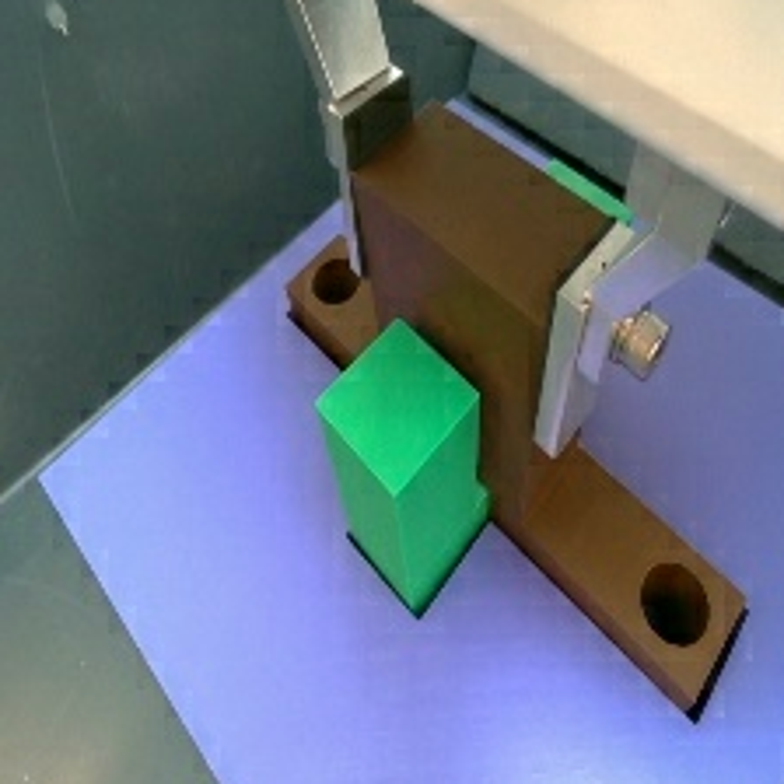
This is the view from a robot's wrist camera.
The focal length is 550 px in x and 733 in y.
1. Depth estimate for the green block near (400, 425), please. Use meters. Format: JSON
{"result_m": 0.13}
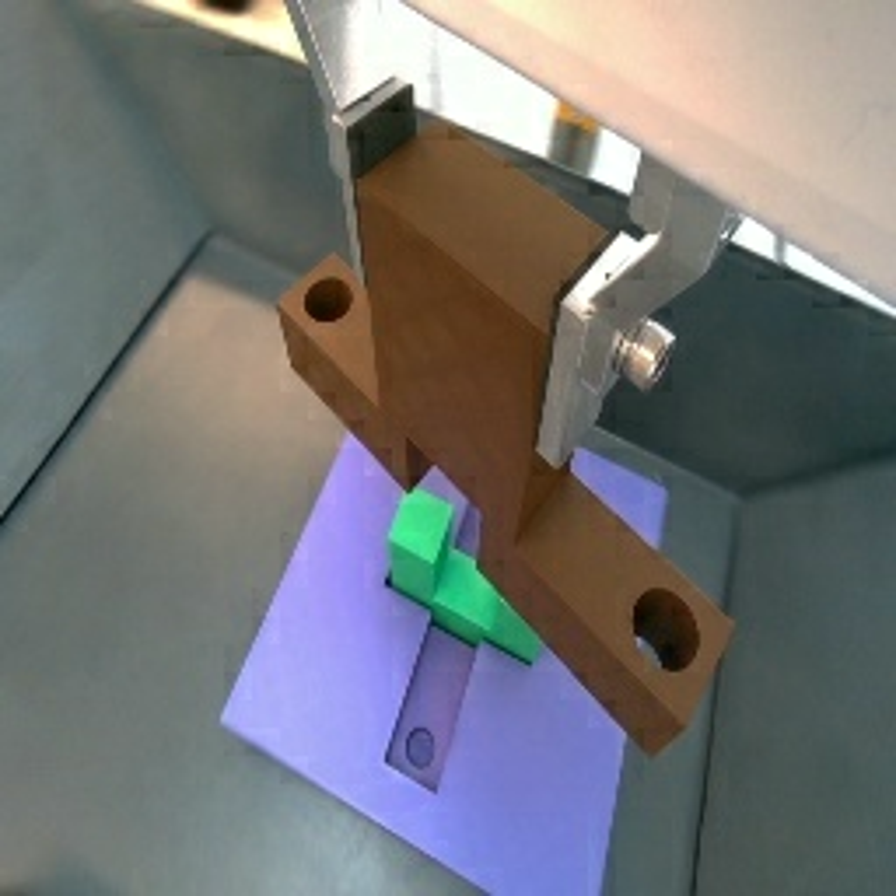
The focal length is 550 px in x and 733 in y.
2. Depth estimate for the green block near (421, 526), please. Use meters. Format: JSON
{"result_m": 0.32}
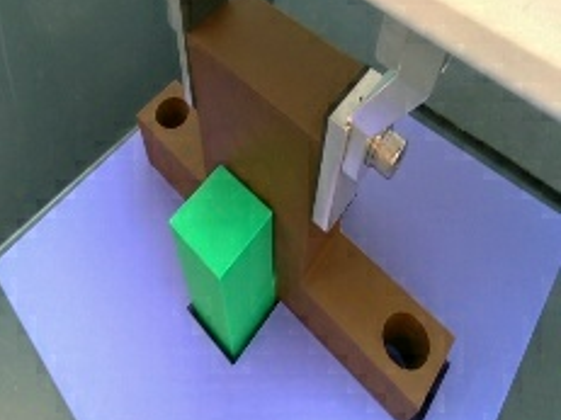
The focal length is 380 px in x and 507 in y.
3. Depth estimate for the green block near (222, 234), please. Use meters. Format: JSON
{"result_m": 0.15}
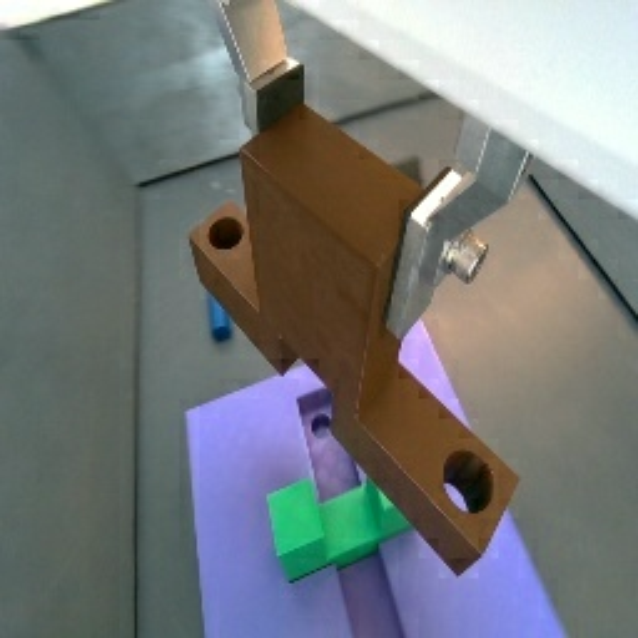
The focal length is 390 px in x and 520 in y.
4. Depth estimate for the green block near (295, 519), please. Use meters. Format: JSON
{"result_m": 0.25}
